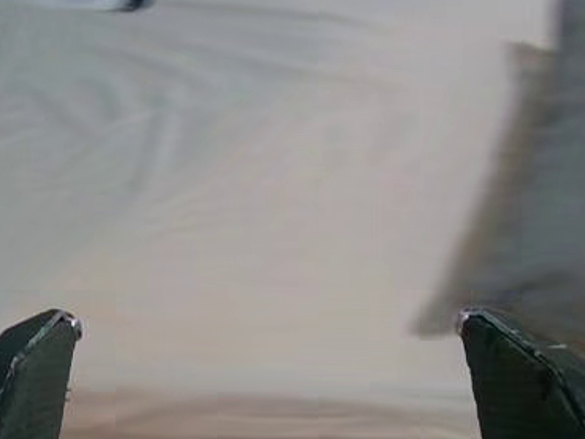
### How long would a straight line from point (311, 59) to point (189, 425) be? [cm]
About 51cm apart.

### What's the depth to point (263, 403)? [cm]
Around 48cm.

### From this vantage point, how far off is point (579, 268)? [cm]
45cm from the camera.

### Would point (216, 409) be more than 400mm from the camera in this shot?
yep

